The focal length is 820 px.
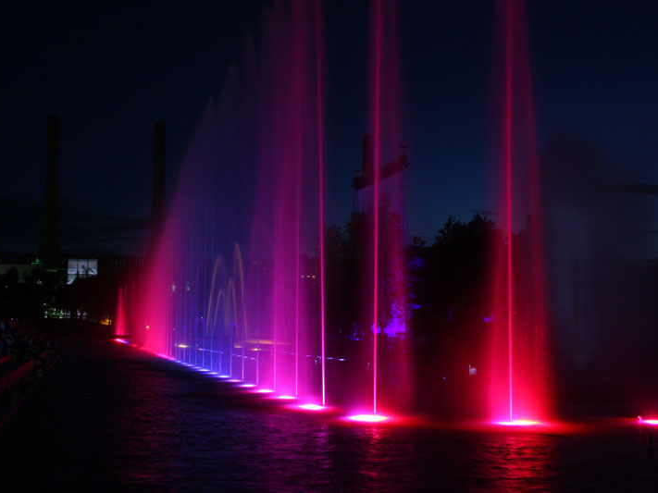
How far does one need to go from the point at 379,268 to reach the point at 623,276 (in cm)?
1645

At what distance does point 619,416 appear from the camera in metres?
15.5

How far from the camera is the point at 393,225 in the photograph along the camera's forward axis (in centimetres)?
3938

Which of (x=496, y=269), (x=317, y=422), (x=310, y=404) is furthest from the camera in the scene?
(x=496, y=269)

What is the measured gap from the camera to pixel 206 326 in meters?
42.4

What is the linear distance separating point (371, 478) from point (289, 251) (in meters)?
22.6

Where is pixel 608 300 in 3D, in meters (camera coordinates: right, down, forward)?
(15.29, 2.94, 44.63)

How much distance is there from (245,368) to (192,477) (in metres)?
21.7

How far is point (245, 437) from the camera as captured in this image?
39.9 ft

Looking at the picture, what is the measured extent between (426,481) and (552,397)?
39.5 ft

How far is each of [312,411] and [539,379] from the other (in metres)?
12.9

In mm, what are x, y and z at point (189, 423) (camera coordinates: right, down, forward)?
(-2380, 3011, 13889)

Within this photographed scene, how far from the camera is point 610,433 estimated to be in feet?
42.6

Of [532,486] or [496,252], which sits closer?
[532,486]

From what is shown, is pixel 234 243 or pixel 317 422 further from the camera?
pixel 234 243

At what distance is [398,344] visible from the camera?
33814 millimetres

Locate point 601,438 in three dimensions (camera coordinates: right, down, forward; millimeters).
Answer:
(4113, 2910, 12330)

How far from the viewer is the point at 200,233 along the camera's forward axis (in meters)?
40.6

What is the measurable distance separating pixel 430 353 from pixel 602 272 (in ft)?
50.2

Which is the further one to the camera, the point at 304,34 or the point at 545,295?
the point at 545,295

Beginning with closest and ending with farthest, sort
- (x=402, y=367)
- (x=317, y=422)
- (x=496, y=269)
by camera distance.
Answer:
(x=317, y=422) < (x=402, y=367) < (x=496, y=269)

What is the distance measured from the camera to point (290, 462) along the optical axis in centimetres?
1011

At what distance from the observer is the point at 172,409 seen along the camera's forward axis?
16154 mm
